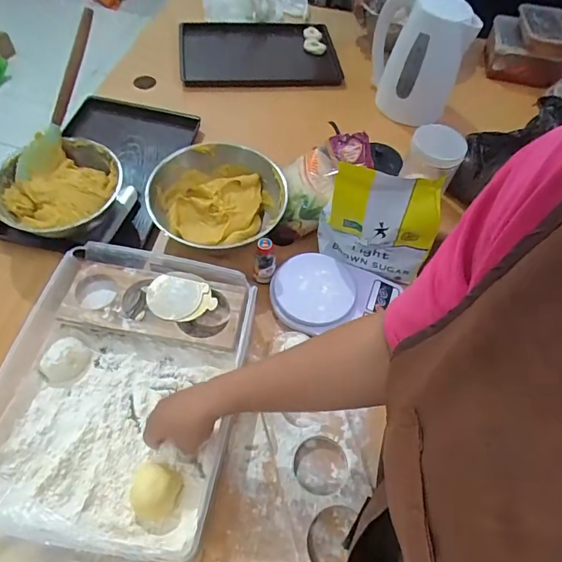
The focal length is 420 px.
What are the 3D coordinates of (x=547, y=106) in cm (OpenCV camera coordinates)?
(45.8, -29.9, 72.7)

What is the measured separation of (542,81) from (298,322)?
988 mm

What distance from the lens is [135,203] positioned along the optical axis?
0.746m

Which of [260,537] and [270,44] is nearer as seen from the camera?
[260,537]

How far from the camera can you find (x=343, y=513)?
521 mm

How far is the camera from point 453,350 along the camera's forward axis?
0.786 feet

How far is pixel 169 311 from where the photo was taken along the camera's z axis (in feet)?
1.960

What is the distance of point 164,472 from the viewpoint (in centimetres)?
49.1

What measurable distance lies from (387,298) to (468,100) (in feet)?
2.240

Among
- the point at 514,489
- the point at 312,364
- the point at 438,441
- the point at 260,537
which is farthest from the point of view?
the point at 260,537

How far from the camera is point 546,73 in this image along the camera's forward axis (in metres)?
1.070

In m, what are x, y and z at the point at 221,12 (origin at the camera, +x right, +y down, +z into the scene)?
(-0.149, -0.674, 1.064)

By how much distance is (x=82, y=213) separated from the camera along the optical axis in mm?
650

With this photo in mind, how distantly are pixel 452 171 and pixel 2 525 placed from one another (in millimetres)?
787

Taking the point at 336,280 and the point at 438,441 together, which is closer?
the point at 438,441

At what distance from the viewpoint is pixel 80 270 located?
2.030 feet

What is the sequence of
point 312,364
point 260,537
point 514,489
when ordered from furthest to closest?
point 260,537 > point 312,364 > point 514,489

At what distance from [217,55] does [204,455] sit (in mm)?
988

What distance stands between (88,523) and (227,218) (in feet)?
1.517

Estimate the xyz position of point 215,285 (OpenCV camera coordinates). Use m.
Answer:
(-0.097, 0.007, 0.625)

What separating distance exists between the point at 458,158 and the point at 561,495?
0.631 m

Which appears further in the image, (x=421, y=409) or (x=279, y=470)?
(x=279, y=470)

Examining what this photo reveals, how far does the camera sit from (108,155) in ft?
2.298
